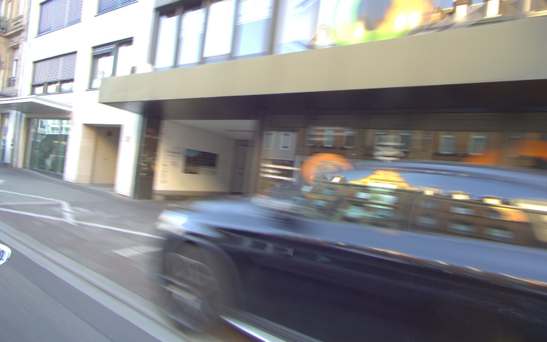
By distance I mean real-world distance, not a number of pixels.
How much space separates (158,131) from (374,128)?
778 cm

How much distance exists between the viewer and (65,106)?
504 inches

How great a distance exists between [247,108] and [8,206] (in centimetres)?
652

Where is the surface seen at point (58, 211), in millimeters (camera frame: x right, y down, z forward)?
(-5498, 794, 7141)

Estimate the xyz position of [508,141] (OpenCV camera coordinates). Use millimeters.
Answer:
(4006, -607, 4817)

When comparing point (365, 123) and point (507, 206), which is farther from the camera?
point (365, 123)

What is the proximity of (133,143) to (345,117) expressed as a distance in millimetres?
7899

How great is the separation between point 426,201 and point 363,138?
563 centimetres

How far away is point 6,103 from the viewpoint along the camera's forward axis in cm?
1321

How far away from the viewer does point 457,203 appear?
5.34 feet

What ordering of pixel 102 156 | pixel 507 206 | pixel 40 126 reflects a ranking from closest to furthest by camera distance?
pixel 507 206
pixel 102 156
pixel 40 126

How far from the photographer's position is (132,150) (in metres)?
10.4

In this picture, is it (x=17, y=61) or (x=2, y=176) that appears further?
(x=17, y=61)

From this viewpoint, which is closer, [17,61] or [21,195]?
[21,195]

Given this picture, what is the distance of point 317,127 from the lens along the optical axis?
24.0 ft

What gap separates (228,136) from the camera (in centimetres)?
1313

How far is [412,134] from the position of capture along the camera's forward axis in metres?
6.69

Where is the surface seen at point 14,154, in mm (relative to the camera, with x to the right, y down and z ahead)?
(-15147, -1340, 16360)

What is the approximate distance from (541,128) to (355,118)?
325 cm

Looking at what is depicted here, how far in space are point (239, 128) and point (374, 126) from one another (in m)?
5.17

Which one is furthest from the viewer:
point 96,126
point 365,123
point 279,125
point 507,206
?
point 96,126

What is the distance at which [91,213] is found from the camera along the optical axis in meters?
7.34

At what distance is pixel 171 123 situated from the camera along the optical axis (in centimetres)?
1103
